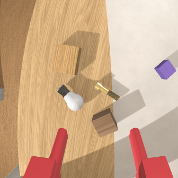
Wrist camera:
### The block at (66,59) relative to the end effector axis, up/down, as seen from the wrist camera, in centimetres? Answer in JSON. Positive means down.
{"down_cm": -4.2}

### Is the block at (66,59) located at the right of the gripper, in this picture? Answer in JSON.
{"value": false}

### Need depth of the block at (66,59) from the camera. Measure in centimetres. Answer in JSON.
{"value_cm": 22.6}

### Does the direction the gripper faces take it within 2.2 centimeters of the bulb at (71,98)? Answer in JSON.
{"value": false}

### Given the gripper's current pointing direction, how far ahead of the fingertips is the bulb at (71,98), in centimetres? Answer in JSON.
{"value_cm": 9.3}

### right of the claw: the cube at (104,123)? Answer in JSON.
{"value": true}

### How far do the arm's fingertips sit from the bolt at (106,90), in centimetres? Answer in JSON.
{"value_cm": 10.6}

